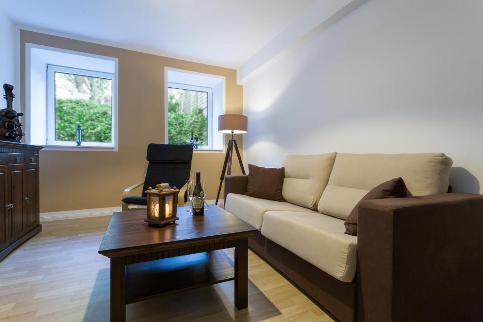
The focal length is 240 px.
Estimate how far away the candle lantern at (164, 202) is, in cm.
142.0
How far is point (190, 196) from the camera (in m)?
1.729
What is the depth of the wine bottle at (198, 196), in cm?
170.6
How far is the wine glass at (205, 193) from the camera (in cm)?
172.5
